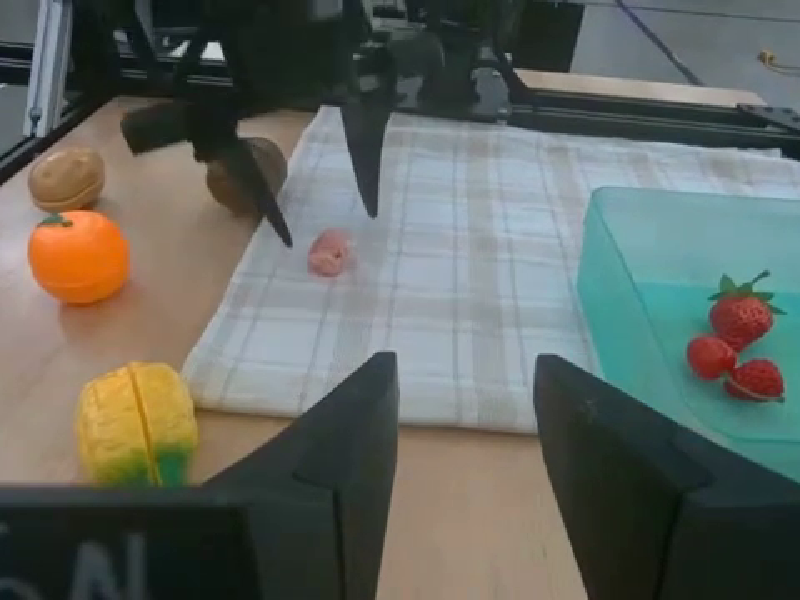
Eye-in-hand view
- If this photo were flipped horizontally, which side would the red tomato at 710,355 be on, right or left?
- Left.
- After a left-right mirror of this image, would the strawberry at 740,314 sit in the left or right half?
- Left.
- To centre the strawberry at 740,314 by trimming the frame, which side should I trim, left or right?
- Left.
